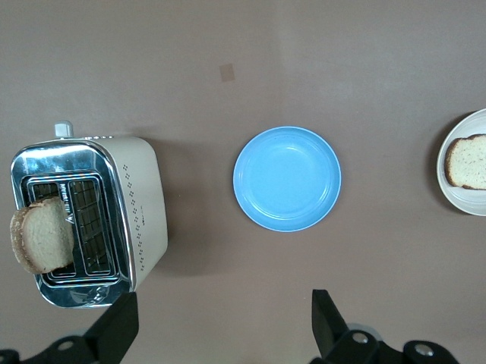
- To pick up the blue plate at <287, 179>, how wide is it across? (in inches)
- 7.9 inches
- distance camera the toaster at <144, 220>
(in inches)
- 18.4 inches
